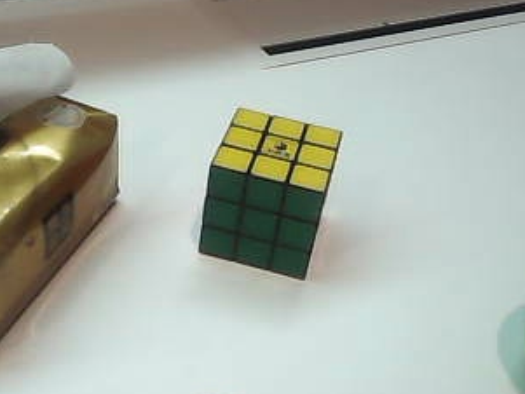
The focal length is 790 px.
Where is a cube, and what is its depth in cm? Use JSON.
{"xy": [272, 163], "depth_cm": 38.2}
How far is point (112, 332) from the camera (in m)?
0.365
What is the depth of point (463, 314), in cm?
39.6
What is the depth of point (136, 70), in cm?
54.9
